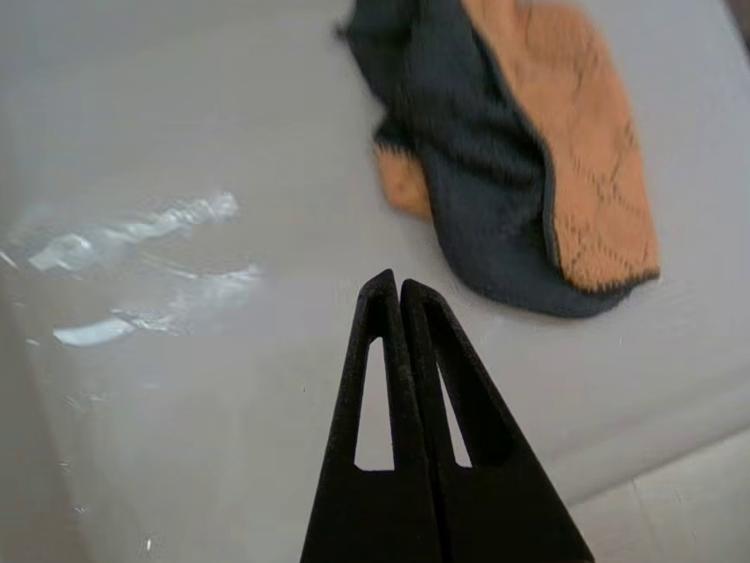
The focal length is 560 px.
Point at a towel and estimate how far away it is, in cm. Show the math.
Position in the image: (509, 166)
Edge pixels: (381, 184), (631, 112)
Apparent size = sqrt((631 - 381)**2 + (184 - 112)**2) = 260 px
True size ~ 12.2 cm
Depth = focal length * true size / apparent size = 560 * 12.2 / 260 = 26.3 cm
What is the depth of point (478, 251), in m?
0.25
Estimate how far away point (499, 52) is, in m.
0.24
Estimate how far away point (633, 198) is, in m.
0.26
